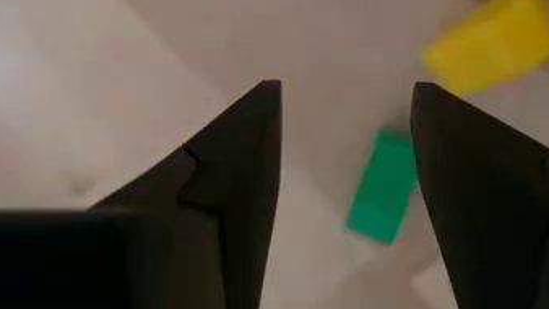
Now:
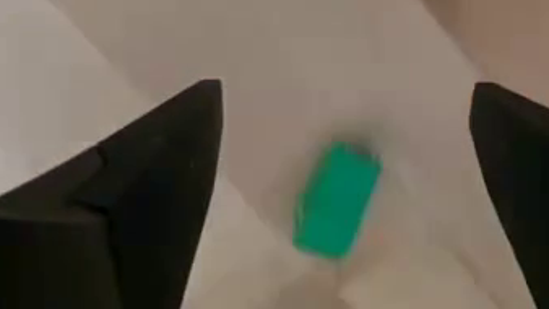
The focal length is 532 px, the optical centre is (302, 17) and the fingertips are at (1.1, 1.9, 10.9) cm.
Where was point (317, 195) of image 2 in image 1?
[364, 180]
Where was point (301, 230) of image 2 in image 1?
[350, 213]
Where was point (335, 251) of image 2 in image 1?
[386, 236]
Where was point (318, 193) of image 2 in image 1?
[365, 178]
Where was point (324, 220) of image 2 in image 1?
[372, 207]
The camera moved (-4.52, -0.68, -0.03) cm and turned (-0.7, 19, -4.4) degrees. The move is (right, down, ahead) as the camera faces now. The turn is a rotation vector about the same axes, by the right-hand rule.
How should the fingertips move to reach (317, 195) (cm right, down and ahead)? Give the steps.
Same point in image 1: (364, 180)
Lens distortion: small
Corrected for the turn = (364, 180) rotated by (0.7, -19, 4.4) degrees = (173, 174)
Parallax in x = 173 − 317 = -144 px
Pixels from centre = 173 − 302 = -129 px
Depth = (focal length × move right − pixels from centre × move ahead) / parallax = (532 × (-4.52) − (-129) × (-0.03)) / (-144) = (-2404.64 − 3.87) / (-144) = -2408.51 / (-144) = 16.7 cm
Right of the camera = (x − centre x) × depth / focal length = (317 − 302) × 16.7 / 532 = 0.5 cm
Down from the camera = (y − centre y) × depth / focal length = (195 − 17) × 16.7 / 532 = 5.6 cm
Offset = (right, down, depth) − fingertips = (0.5, 5.6, 16.7) − (1.1, 1.9, 10.9) = (-0.6, 3.7, 5.8) cm
Would the fingertips close on that exact spot? no
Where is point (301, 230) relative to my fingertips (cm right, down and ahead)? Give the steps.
Same point in image 1: (350, 213)
Lens distortion: small
Corrected for the turn = (350, 213) rotated by (0.7, -19, 4.4) degrees = (156, 208)
Parallax in x = 156 − 301 = -145 px
Pixels from centre = 156 − 302 = -146 px
Depth = (focal length × move right − pixels from centre × move ahead) / parallax = (532 × (-4.52) − (-146) × (-0.03)) / (-145) = (-2404.64 − 4.38) / (-145) = -2409.02 / (-145) = 16.6 cm
Right of the camera = (x − centre x) × depth / focal length = (301 − 302) × 16.6 / 532 = 0.0 cm
Down from the camera = (y − centre y) × depth / focal length = (230 − 17) × 16.6 / 532 = 6.6 cm
Offset = (right, down, depth) − fingertips = (0.0, 6.6, 16.6) − (1.1, 1.9, 10.9) = (-1.1, 4.7, 5.7) cm
Would the fingertips close on that exact spot? no
